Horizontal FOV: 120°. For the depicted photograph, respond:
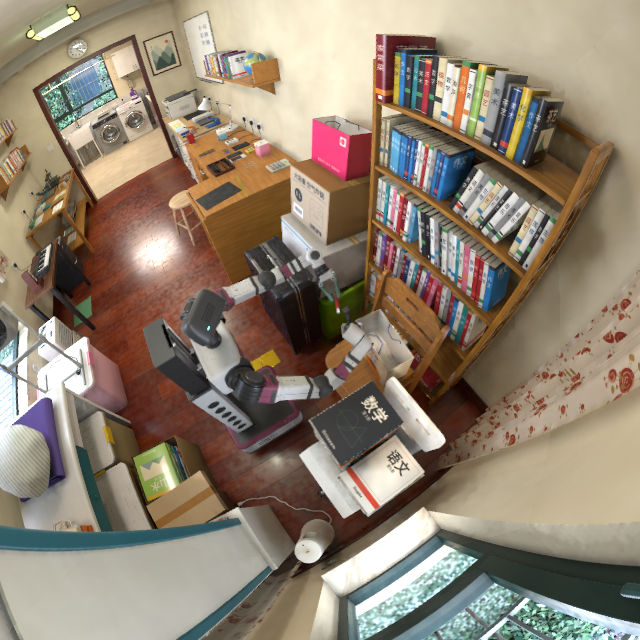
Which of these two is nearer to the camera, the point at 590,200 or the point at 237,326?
the point at 590,200

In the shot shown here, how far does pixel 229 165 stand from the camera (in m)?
2.216

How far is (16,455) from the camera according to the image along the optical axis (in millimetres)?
771

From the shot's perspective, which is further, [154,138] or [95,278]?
[154,138]

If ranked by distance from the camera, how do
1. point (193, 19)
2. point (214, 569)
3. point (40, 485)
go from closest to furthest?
point (214, 569) → point (40, 485) → point (193, 19)

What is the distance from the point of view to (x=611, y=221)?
1.940 feet

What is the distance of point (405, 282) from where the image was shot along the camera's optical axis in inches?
56.45

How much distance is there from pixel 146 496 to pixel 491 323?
189.6 centimetres

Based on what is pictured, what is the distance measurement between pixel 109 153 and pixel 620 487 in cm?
801.0

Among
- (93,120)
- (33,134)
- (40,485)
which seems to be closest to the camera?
(40,485)

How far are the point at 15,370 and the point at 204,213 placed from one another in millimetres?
2081

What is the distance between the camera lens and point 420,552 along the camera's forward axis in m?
0.934

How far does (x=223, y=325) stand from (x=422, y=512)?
111.2 cm

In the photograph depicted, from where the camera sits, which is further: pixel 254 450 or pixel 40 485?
pixel 254 450

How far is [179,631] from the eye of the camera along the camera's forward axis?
322mm

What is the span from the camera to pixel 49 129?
2.430m

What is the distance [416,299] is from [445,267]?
0.203 m

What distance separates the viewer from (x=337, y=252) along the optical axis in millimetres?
1564

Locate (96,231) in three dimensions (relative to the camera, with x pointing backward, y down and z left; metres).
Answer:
(-3.262, -1.203, 3.039)

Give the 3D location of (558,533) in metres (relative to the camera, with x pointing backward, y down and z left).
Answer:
(-0.311, 0.360, -0.402)

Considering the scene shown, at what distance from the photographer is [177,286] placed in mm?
2556

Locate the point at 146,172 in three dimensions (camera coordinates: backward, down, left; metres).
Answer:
(-3.970, -2.372, 2.790)

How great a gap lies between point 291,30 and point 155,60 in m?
3.173
